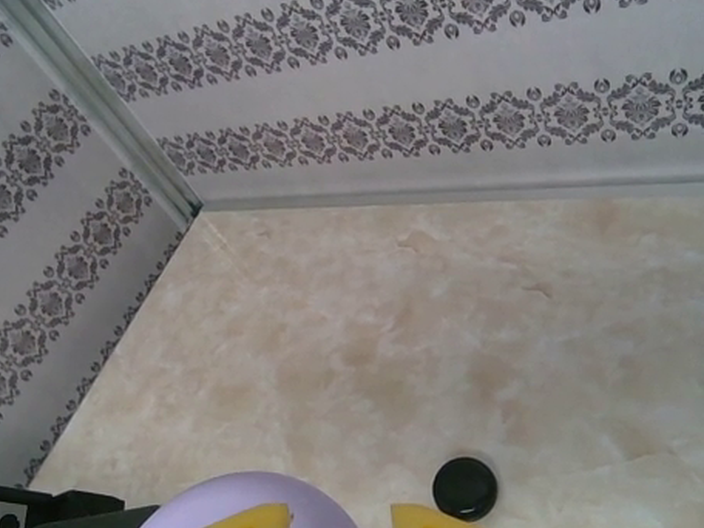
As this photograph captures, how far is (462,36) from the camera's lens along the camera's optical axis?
22.27 inches

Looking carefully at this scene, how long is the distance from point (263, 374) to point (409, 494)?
0.217 meters

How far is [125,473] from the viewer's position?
2.020 feet

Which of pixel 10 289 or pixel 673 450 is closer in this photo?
pixel 673 450

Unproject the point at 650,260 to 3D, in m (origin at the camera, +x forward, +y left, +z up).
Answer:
(0.530, -0.258, 0.003)

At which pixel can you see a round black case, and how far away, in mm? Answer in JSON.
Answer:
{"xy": [465, 487], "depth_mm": 446}

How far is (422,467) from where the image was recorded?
490mm

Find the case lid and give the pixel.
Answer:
(229,504)

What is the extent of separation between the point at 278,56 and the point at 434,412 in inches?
15.99

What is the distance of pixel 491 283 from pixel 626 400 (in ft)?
0.557

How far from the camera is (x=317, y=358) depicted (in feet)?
2.011

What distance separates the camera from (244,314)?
0.702 m

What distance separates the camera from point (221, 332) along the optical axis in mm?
699

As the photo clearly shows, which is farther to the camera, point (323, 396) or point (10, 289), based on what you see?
point (10, 289)

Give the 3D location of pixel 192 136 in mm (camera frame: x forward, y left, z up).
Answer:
(821, 214, 170)

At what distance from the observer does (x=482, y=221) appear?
64.3cm

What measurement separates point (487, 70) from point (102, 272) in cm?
56.4

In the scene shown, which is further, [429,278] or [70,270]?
[70,270]

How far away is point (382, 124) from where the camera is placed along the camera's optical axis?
684 mm
